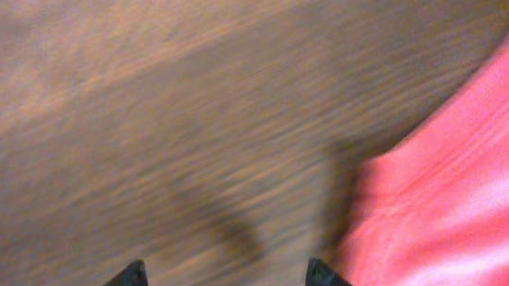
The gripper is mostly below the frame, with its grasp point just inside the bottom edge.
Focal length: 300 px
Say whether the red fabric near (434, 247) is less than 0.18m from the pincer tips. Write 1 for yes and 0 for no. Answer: 1
